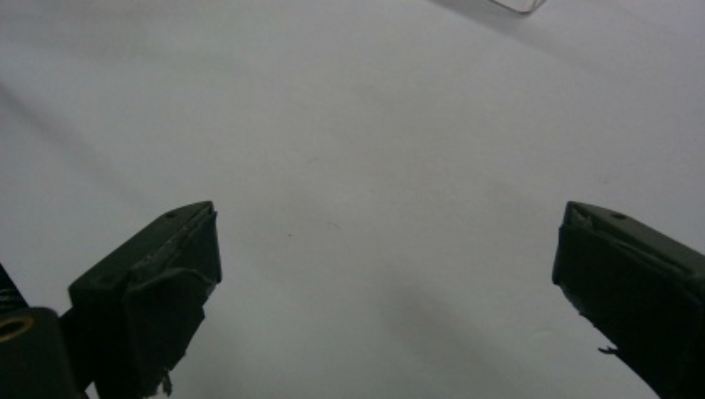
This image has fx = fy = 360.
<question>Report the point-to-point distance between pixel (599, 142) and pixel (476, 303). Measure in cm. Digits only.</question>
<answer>11.0</answer>
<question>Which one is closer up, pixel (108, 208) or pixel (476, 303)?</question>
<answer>pixel (476, 303)</answer>
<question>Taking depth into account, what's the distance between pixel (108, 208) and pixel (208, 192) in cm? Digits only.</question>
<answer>5.1</answer>
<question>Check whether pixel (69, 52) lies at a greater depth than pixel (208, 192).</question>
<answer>yes</answer>
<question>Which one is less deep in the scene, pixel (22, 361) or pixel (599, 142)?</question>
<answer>pixel (22, 361)</answer>
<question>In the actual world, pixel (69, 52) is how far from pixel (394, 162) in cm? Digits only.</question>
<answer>22.8</answer>
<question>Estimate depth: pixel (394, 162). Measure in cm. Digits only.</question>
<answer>18.3</answer>
